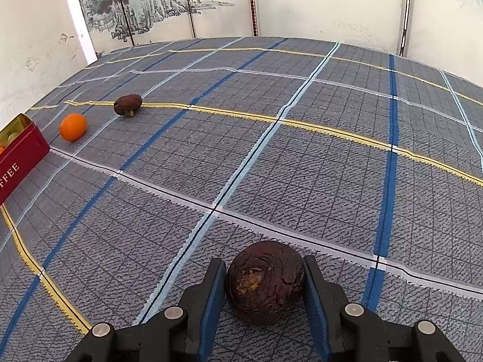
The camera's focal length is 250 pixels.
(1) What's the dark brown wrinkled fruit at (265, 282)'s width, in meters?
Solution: ~0.039 m
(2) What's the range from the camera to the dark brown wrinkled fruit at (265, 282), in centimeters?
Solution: ~9.8 cm
